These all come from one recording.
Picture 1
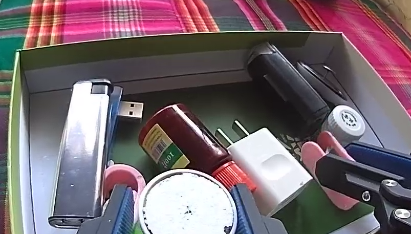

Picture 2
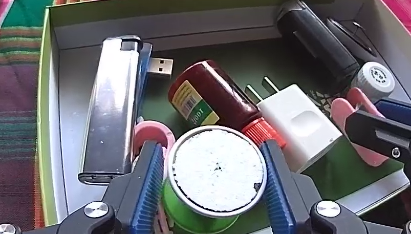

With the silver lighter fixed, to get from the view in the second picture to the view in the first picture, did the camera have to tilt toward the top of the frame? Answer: yes
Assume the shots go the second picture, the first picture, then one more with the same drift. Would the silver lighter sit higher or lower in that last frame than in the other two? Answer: lower
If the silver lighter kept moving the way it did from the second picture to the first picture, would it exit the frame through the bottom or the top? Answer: the bottom
